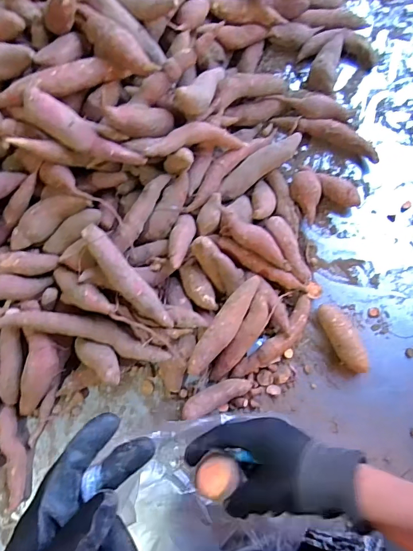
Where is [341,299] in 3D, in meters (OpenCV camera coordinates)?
(0.183, 0.032, 0.544)

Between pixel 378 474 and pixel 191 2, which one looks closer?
pixel 378 474

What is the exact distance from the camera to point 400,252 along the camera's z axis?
1.811 ft

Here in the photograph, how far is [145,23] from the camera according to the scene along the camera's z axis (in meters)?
0.51

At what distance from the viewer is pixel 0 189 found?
0.46 meters

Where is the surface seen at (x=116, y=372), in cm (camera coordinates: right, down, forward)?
(-10.7, 11.5, 47.2)

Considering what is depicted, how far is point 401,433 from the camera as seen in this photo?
49.7cm

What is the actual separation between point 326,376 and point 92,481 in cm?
33.6

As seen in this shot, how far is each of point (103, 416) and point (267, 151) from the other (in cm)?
39.7

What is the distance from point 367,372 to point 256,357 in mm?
145

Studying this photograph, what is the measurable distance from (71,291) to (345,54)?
1.743 feet

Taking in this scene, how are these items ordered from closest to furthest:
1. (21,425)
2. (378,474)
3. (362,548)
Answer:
(378,474) < (362,548) < (21,425)

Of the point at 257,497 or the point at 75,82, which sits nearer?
the point at 257,497

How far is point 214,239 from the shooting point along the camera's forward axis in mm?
522

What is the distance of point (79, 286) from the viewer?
0.47 meters

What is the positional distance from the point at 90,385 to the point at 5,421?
4.48 inches

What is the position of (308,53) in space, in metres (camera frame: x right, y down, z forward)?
(0.156, -0.342, 0.613)

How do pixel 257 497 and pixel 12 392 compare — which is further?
pixel 12 392

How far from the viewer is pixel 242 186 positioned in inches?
21.84

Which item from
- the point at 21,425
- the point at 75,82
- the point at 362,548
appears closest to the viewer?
the point at 362,548

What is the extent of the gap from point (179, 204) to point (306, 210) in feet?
0.57

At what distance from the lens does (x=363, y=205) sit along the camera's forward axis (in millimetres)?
571

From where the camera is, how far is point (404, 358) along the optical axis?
520 mm
